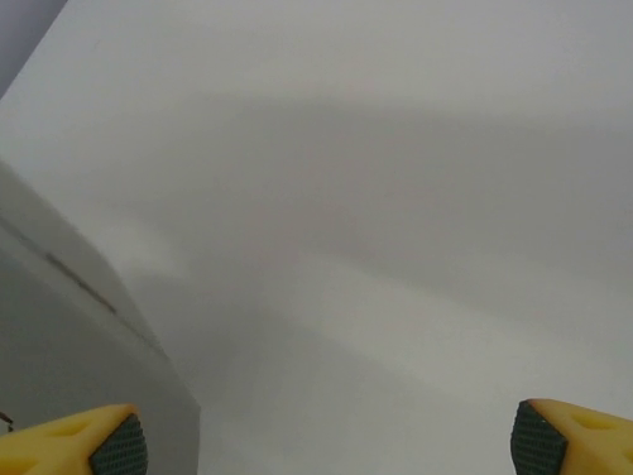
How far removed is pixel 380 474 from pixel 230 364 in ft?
0.408

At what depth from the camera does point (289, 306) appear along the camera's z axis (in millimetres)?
331

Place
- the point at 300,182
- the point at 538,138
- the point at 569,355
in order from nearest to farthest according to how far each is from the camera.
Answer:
the point at 569,355
the point at 538,138
the point at 300,182

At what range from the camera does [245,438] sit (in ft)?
1.005

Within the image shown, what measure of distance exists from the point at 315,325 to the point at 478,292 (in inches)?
4.08

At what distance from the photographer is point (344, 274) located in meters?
0.322

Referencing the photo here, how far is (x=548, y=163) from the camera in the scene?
11.38 inches

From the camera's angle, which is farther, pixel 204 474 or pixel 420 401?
pixel 204 474

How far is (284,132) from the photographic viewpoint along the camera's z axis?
0.402 meters

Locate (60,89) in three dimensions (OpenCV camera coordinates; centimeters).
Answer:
(-31.7, -18.4, 61.3)

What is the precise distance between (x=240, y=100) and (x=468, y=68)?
0.659 ft

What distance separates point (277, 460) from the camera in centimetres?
29.1

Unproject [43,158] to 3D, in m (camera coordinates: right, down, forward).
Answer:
(-0.309, -0.090, 0.562)

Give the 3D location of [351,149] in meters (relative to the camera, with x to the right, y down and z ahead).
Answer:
(0.026, -0.064, 0.362)

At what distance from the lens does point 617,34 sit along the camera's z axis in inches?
11.92

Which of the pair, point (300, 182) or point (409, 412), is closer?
point (409, 412)

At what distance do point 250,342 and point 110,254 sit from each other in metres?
0.182

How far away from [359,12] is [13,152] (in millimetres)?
452

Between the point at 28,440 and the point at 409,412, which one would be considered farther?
the point at 409,412

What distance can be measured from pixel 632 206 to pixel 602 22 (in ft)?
0.439

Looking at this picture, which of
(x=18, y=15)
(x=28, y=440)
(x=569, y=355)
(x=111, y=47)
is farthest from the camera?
(x=18, y=15)

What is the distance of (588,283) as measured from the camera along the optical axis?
253 mm

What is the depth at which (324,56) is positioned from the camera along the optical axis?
41.8 cm
